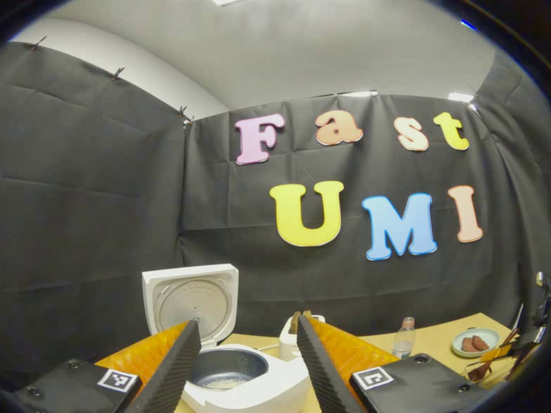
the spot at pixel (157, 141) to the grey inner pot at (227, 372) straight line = 133.3 cm.
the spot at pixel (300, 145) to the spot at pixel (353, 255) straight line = 69.5 cm.
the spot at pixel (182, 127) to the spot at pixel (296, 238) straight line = 117.1 cm.
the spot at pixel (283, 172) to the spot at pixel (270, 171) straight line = 7.3 cm.
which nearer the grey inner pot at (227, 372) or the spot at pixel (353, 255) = The grey inner pot at (227, 372).
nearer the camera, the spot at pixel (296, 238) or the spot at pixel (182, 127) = The spot at pixel (296, 238).
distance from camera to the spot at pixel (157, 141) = 114.1 cm.
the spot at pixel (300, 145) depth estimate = 117.5 cm.
